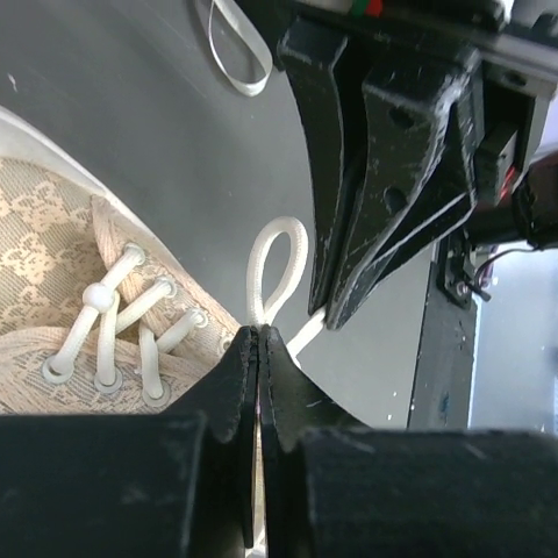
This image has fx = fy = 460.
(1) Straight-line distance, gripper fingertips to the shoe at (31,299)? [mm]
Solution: 80
